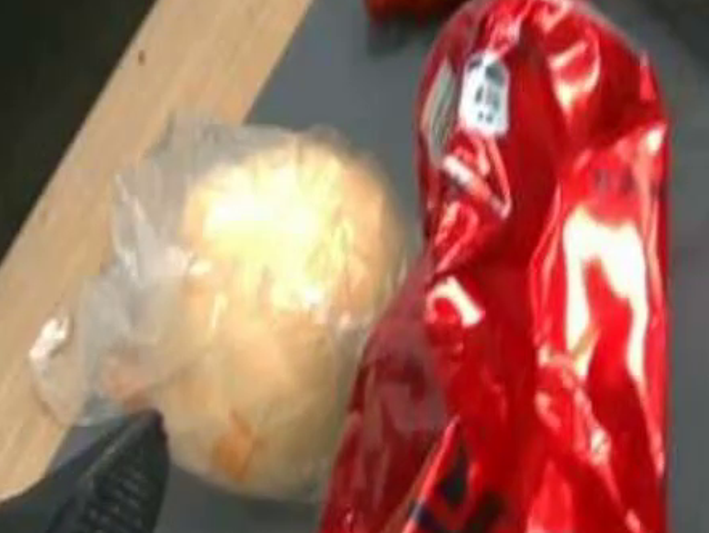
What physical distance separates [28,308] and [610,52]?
0.903ft

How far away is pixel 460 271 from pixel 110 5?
317 millimetres

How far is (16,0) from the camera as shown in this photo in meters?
0.366

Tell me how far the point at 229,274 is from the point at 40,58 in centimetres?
24.7

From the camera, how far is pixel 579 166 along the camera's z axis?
135 millimetres

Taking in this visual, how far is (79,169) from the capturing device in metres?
0.377

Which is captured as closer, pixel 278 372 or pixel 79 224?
pixel 278 372

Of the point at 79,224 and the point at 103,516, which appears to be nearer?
the point at 103,516

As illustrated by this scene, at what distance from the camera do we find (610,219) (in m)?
0.131

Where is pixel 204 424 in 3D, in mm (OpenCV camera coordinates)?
(-33, 26, 172)

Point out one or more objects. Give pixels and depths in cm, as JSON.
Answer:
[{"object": "can", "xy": [512, 450], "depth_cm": 11.6}]

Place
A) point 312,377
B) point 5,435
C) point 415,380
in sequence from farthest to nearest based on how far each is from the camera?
point 5,435
point 312,377
point 415,380

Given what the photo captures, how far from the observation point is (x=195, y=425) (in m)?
0.174

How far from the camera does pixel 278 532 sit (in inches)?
7.76

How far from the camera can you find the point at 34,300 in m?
0.341

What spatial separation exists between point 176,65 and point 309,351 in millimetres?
241

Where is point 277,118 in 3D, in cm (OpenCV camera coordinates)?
(-2.8, -4.1, 29.8)

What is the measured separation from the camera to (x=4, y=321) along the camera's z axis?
1.137 feet
